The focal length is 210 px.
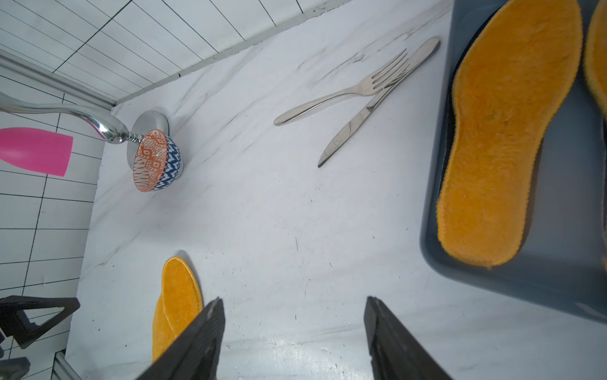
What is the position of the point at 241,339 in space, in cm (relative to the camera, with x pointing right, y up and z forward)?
(-7.9, -20.6, 31.3)

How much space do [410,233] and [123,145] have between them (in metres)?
0.745

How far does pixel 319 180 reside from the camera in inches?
11.43

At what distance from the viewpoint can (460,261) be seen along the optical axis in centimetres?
19.5

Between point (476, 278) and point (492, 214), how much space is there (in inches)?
2.08

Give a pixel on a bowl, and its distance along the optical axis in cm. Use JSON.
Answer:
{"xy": [157, 160], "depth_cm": 46.4}

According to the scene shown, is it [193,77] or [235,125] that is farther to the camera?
[193,77]

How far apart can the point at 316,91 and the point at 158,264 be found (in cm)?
44.0

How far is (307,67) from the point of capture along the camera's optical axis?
1.080 feet

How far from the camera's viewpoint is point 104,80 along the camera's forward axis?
0.617m

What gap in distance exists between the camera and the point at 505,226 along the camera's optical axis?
17.9 cm

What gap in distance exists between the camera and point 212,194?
0.391 m

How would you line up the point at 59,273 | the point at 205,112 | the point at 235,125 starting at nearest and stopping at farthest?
the point at 235,125
the point at 205,112
the point at 59,273

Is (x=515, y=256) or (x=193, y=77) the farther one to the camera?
(x=193, y=77)

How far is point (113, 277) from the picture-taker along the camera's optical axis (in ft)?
1.734

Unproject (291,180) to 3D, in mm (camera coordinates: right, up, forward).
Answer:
(-6, 13, 312)

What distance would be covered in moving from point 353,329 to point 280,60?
1.251 ft

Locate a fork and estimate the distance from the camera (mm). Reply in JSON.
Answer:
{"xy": [345, 91], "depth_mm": 290}

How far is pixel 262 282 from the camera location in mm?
310
